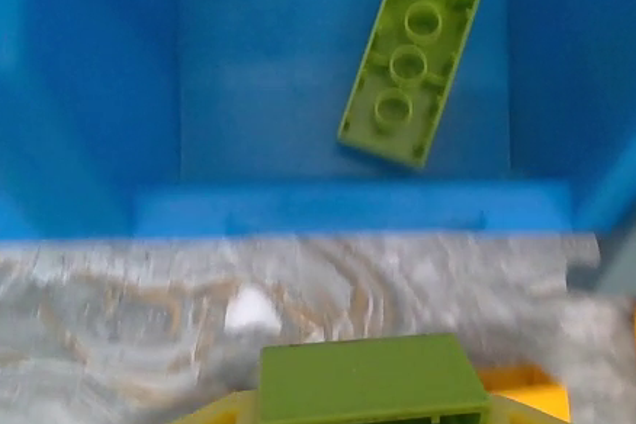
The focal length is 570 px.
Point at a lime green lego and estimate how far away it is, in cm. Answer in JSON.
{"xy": [424, 19], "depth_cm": 19.8}
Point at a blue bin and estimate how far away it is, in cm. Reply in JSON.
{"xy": [128, 50], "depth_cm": 15.9}
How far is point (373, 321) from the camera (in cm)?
22.1
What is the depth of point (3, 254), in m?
0.212
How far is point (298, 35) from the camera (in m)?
0.215
